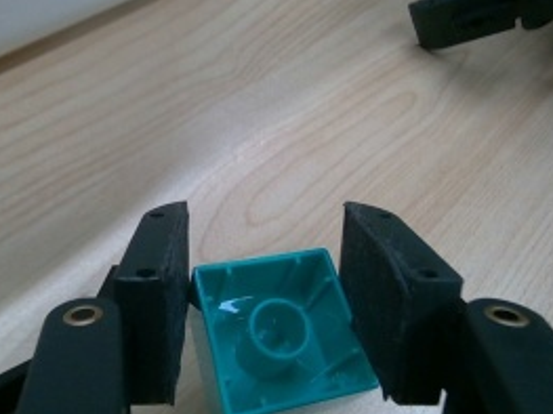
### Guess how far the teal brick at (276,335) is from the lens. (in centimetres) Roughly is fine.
10 cm

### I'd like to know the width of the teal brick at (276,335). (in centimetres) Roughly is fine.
3 cm

